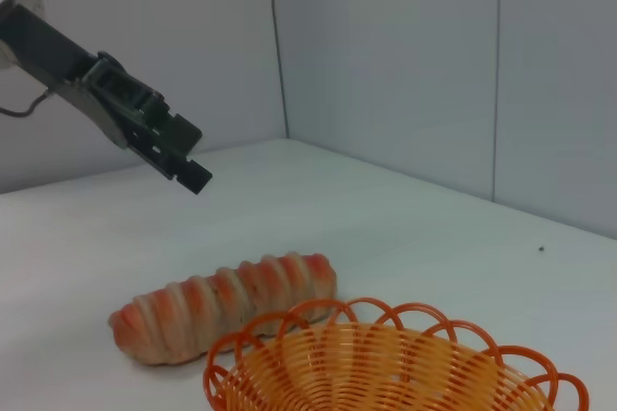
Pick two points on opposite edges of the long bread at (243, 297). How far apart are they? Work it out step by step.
Real span ≈ 14.2 cm
Edge pixels: (117, 346), (330, 265)
Span in the image = √((330 - 117)² + (346 - 265)²) = 228 px
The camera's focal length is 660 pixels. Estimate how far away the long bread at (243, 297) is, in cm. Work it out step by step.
Distance from the camera = focal length · real span / span in the image = 660 · 14.2 / 228 = 41.1 cm
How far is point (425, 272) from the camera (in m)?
0.51
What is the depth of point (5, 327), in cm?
47.0
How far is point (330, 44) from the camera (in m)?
0.83
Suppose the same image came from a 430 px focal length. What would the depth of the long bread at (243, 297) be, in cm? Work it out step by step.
Distance from the camera = focal length · real span / span in the image = 430 · 14.2 / 228 = 26.8 cm
